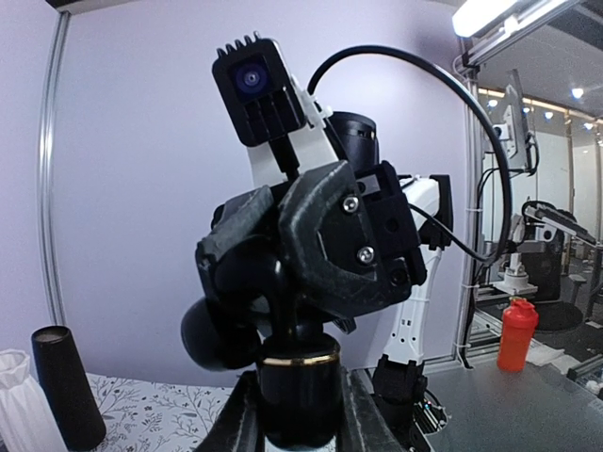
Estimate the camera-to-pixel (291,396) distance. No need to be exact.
7 centimetres.
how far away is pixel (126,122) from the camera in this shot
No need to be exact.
Depth: 63 centimetres.
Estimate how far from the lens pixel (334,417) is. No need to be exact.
Looks like 7 centimetres.
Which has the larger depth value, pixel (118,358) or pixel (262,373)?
Probably pixel (118,358).
